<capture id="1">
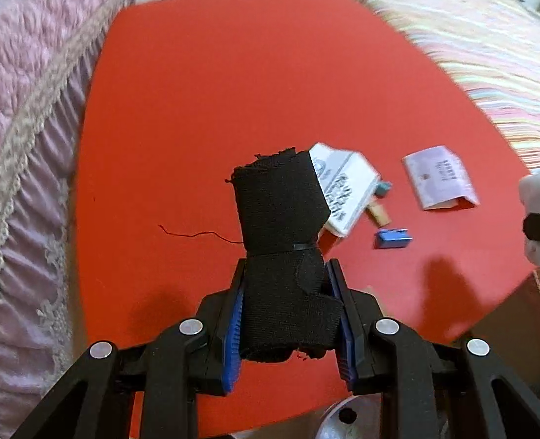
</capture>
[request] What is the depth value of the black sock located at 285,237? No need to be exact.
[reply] 10 cm.
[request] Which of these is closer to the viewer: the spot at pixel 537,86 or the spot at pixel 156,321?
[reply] The spot at pixel 156,321.
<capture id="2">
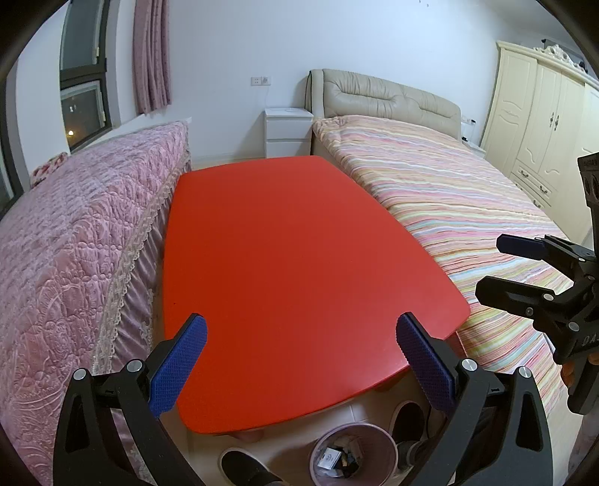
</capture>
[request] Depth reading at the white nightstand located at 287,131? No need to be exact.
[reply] 154 cm.
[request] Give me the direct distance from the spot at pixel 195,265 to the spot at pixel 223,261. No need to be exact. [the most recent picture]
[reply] 5 cm.
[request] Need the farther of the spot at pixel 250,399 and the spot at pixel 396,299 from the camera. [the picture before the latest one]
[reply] The spot at pixel 396,299.
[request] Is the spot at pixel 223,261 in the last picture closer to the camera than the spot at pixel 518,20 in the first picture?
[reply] Yes.
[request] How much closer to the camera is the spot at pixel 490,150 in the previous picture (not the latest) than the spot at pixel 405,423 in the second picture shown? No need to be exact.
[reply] 23 cm.
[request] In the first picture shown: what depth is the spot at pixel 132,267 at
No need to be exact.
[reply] 22 cm.
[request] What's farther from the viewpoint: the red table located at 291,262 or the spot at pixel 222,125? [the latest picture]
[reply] The spot at pixel 222,125.
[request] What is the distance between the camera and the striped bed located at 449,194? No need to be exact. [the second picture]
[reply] 83 cm.
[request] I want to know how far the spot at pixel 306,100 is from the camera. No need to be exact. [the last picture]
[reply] 164 cm.
